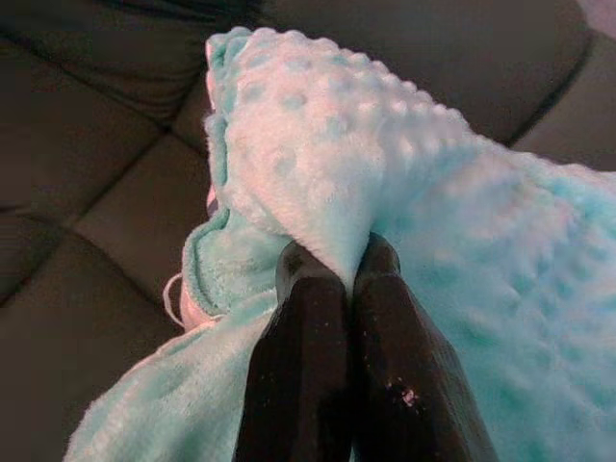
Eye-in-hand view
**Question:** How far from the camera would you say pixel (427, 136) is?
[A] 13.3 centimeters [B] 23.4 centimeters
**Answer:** A

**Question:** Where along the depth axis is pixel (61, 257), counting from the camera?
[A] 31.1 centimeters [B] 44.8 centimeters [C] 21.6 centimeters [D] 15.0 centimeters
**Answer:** B

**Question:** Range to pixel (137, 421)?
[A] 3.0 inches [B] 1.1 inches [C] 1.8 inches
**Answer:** A

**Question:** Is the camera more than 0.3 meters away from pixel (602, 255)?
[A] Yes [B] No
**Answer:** B

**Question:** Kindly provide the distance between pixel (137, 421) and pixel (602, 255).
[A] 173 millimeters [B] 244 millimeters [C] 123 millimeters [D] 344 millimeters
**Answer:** A

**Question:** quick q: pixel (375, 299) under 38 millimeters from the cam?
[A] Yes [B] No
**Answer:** B

